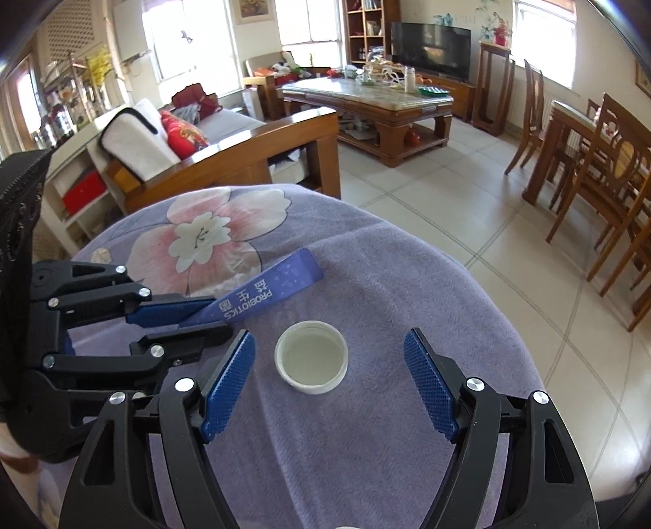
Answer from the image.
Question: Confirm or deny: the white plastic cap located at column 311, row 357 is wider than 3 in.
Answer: no

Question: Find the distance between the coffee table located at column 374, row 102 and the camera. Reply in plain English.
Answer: It's 52.3 in away.

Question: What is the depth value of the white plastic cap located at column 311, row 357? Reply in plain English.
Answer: Looks like 4.9 in.

